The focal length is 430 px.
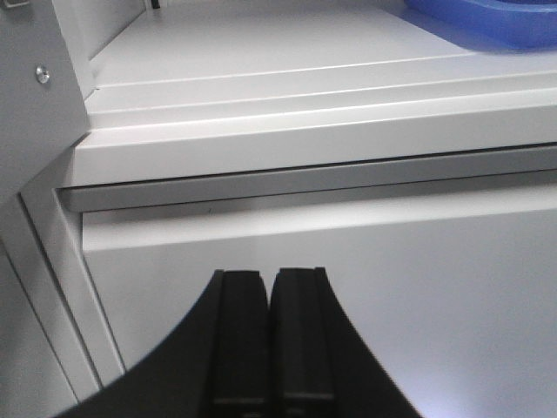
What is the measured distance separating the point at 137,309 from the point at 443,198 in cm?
20.8

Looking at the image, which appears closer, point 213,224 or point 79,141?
point 79,141

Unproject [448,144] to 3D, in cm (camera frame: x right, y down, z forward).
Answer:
(9.8, -2.4, 23.4)

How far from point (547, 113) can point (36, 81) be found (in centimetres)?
25.7

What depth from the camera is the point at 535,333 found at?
1.017 feet

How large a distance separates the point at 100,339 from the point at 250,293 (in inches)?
9.59

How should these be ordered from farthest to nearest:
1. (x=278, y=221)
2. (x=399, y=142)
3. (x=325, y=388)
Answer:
(x=278, y=221) > (x=399, y=142) > (x=325, y=388)

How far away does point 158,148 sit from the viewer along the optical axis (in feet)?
0.754

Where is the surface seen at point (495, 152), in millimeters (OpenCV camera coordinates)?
(127, -21, 242)

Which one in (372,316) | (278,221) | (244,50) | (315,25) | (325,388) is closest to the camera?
(325,388)

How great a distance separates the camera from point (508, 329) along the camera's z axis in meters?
0.306

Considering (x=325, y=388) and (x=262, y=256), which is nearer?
(x=325, y=388)

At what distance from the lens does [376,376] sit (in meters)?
0.073

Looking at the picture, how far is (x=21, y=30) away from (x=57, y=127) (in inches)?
1.80

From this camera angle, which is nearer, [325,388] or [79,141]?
[325,388]

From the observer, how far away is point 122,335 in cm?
30.0

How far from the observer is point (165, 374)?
7.0 cm

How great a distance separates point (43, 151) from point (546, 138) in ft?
0.849

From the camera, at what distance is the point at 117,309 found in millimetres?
287

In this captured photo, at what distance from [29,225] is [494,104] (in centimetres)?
27.0

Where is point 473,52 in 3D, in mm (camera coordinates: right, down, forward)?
(142, -95, 301)

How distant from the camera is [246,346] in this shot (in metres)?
0.083

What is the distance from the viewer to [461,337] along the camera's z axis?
0.309 m
